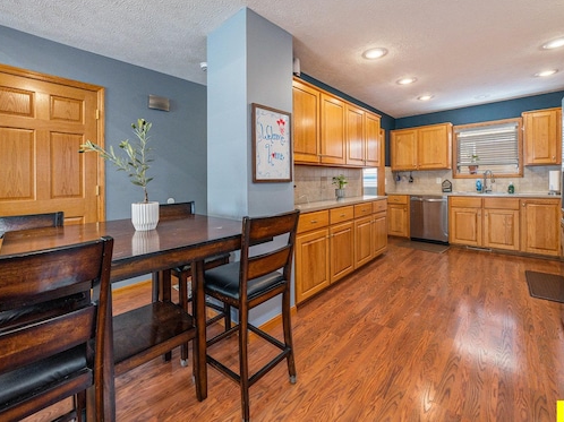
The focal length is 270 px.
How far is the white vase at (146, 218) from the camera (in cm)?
161.3
